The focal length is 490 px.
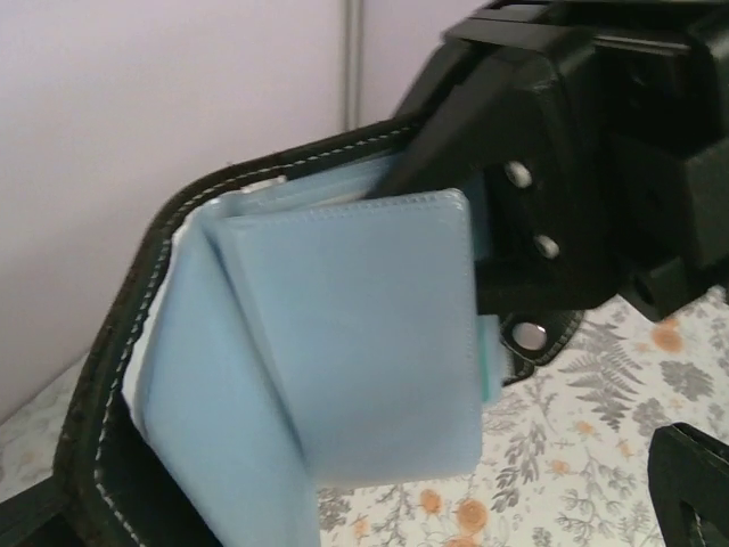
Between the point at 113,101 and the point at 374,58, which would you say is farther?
the point at 374,58

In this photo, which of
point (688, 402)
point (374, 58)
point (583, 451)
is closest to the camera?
point (583, 451)

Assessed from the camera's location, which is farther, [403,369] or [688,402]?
[688,402]

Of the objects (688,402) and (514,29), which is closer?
(514,29)

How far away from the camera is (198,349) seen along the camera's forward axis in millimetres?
103

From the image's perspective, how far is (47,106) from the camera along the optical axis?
0.425 m

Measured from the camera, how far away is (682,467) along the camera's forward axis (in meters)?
0.077

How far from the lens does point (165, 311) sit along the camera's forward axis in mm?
95

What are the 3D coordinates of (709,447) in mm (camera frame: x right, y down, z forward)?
(55, 28, 73)

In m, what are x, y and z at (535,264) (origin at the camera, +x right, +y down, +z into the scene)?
(0.043, -0.002, 0.121)

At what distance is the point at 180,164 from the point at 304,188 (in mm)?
512

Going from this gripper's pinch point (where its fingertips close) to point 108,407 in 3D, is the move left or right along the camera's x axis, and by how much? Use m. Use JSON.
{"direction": "left", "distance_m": 0.050}

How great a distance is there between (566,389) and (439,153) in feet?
1.663

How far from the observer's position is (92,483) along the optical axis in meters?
0.073

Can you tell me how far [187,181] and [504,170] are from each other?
554mm

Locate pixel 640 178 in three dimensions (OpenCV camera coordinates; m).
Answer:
(0.056, -0.019, 0.095)

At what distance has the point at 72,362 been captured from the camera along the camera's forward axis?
54.9 centimetres

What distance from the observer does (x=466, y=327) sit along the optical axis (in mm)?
119

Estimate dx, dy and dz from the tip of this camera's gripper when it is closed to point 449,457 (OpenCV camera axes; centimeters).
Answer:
(1.4, 1.9, 4.6)

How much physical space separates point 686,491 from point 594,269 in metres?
0.053

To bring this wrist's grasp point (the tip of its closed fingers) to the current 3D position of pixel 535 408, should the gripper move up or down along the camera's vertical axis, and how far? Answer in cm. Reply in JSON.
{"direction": "down", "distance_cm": 11.2}

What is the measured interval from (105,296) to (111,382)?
531 mm

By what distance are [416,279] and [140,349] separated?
0.190 ft

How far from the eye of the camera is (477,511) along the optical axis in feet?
1.451

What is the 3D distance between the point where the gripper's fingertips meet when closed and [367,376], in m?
0.035

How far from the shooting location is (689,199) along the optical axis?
8.5 centimetres

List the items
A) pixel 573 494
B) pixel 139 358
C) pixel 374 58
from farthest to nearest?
pixel 374 58 > pixel 573 494 > pixel 139 358
